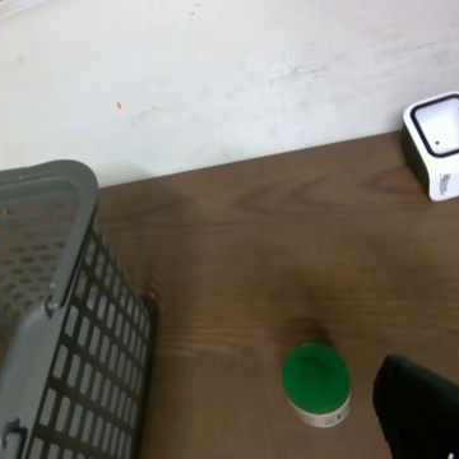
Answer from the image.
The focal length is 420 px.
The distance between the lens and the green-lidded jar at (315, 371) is 41.5 cm.
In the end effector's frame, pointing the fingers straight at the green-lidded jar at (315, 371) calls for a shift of 14.1 cm to the right and 23.8 cm down.
